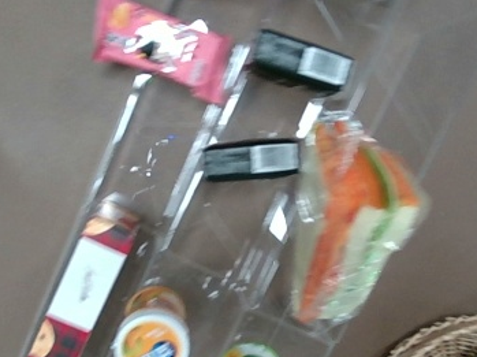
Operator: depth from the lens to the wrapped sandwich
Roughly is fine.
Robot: 0.30 meters
